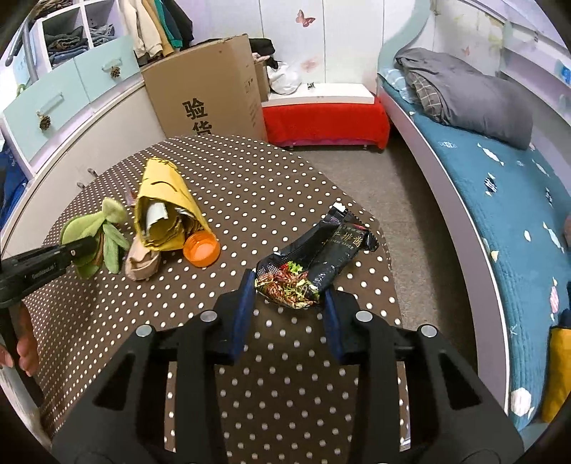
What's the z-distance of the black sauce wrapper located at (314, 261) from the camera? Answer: 115mm
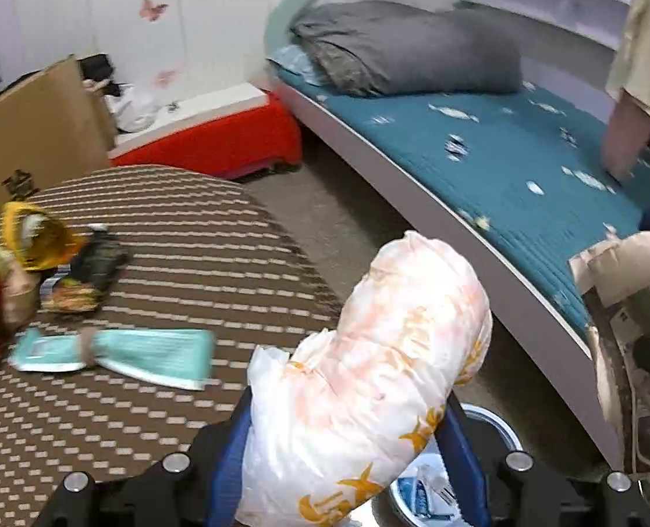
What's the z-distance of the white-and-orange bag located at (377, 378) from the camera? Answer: 94mm
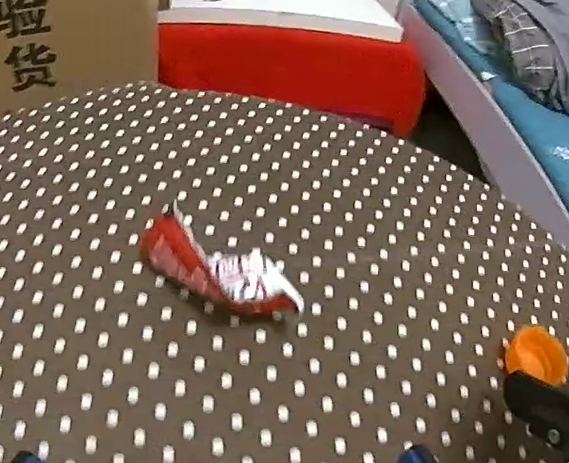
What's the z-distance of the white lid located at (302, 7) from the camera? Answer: 1286mm
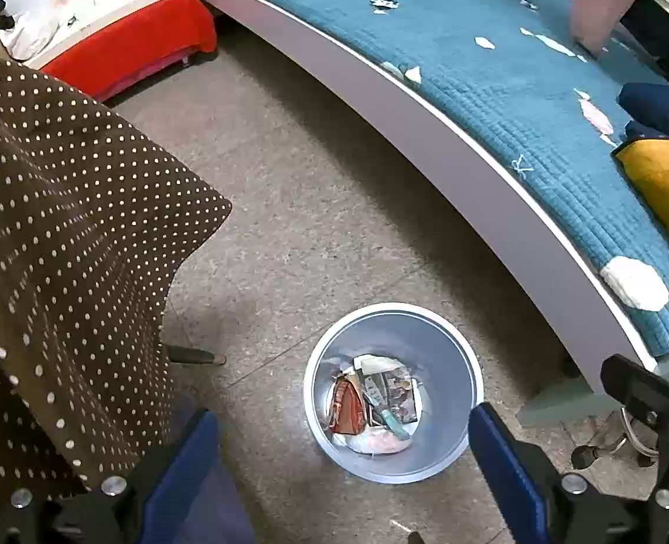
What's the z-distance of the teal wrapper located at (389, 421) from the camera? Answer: 611mm
